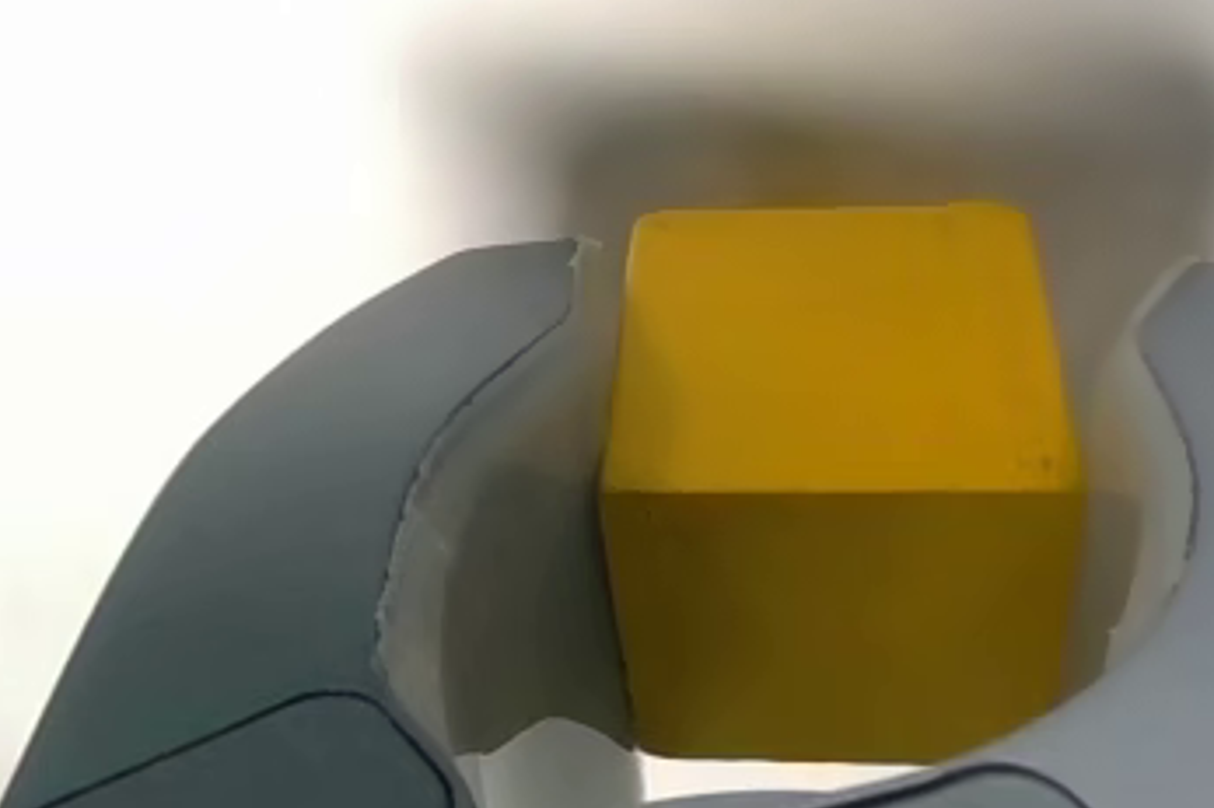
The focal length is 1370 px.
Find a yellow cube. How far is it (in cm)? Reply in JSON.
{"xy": [848, 480], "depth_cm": 10.8}
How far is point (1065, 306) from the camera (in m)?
0.161
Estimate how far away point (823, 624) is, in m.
0.117
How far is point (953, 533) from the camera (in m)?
0.108
